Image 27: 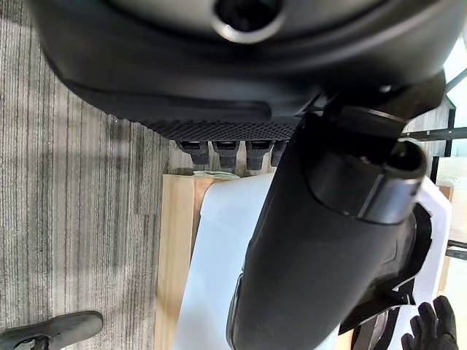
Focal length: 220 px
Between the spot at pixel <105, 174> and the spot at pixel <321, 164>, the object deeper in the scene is the spot at pixel <105, 174>.
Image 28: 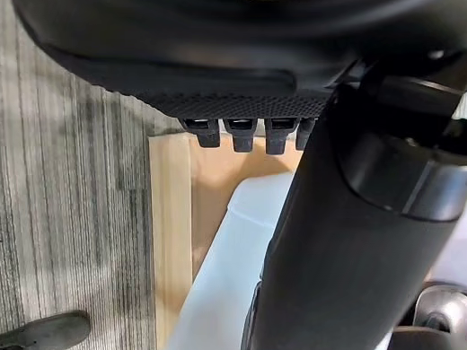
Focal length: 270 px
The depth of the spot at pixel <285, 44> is 0.05 meters.
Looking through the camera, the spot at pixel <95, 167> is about 0.54 meters away.
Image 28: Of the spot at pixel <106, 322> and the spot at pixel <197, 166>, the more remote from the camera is the spot at pixel <106, 322>.
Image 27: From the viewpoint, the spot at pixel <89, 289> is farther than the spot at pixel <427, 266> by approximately 0.10 meters.
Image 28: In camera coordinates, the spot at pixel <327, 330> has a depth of 0.07 meters.
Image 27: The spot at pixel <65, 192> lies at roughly 0.48 meters from the camera.
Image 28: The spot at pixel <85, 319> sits 0.56 meters from the camera.
